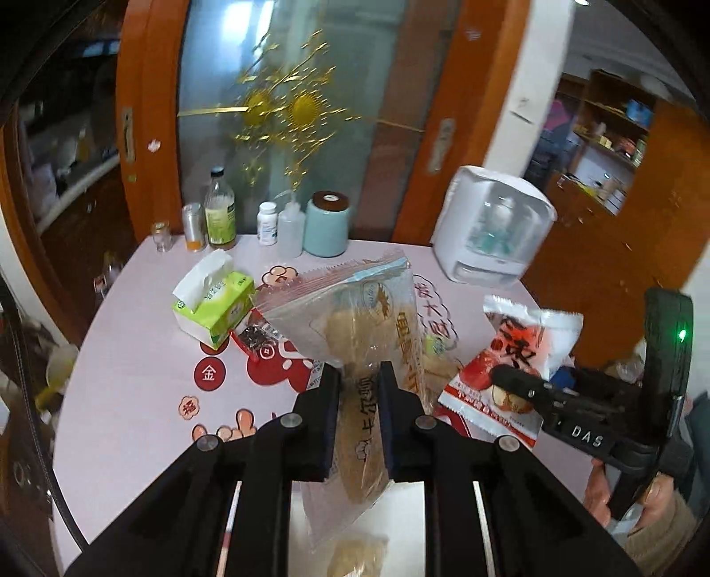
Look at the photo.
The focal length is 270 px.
**With the white dispenser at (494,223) in the right hand and the teal canister in the left, each pinched across its width, which hand has the larger gap between its fingers, left arm or right arm?**
right arm

**If I put my fingers on the left side of the teal canister, from the camera's view, are they between the teal canister and the white dispenser?**
no

**If both were equally far from the lens, would the teal canister block less of the view behind it than the white dispenser?**
yes

**Counting objects from the left edge of the photo, would the teal canister be counted before the white dispenser?**
yes

